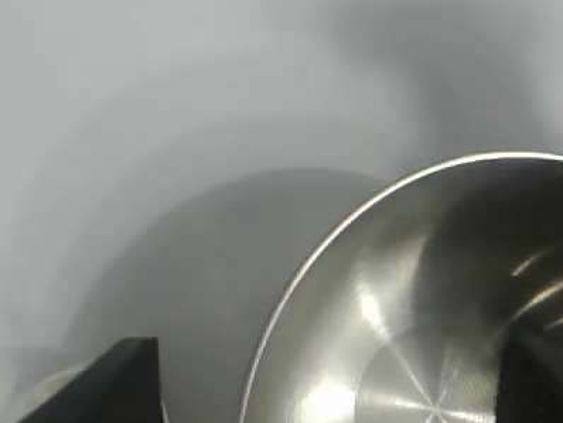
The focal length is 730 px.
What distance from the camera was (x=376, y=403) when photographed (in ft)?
1.064

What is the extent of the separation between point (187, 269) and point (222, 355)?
1.61 inches

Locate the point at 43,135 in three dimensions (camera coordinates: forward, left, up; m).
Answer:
(0.319, 0.100, 0.032)

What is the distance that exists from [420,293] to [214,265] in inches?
3.69

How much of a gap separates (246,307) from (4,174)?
0.115m

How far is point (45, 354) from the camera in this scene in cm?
31.2

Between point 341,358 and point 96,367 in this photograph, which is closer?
point 96,367

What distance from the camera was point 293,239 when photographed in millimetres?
334

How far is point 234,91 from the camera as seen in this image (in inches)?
13.23

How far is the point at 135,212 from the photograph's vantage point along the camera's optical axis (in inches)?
12.72

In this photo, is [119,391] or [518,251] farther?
[518,251]

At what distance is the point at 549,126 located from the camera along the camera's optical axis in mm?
359

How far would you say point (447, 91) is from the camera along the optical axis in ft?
1.159

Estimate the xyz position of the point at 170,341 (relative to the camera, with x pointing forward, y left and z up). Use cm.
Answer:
(32.1, 4.8, -5.6)

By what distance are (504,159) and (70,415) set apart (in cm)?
19.5

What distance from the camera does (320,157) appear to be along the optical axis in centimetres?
33.9

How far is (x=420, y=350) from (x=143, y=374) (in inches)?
9.26

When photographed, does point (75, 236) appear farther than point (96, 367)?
Yes

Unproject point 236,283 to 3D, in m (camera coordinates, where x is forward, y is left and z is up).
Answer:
(0.327, 0.020, -0.032)

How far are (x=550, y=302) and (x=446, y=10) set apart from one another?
0.151m

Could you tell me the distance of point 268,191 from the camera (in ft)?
1.095
